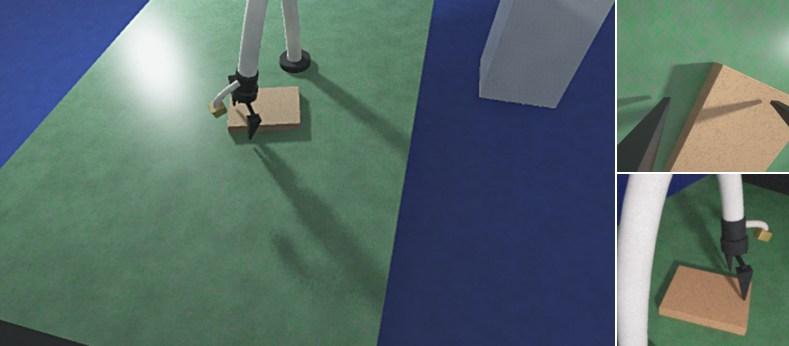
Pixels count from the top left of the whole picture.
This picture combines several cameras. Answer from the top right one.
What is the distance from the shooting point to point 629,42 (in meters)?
0.09

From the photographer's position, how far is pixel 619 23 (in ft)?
0.28

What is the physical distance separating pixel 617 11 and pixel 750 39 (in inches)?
5.26

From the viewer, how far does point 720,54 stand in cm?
11.9

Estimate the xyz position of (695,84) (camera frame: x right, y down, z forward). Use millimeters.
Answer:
(-10, -2, 123)

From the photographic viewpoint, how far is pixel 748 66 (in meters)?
0.13

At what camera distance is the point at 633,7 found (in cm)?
8.5

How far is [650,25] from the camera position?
9.2cm

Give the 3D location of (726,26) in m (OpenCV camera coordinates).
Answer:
(0.024, -0.062, 0.111)

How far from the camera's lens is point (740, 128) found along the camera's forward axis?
5.13 inches

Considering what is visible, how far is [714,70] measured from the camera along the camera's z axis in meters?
0.11

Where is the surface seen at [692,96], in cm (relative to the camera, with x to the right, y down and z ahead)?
(-1.4, 1.2, 12.7)

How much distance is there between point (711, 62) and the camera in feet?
0.39
